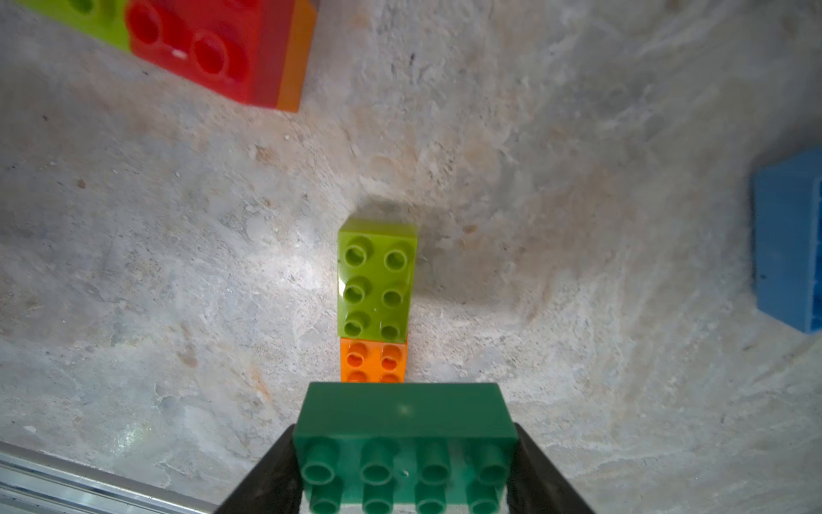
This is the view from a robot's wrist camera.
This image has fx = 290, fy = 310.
**my fingertips and the dark green brick at (402, 411), less than 4 cm apart?
Options: No | Yes**
Yes

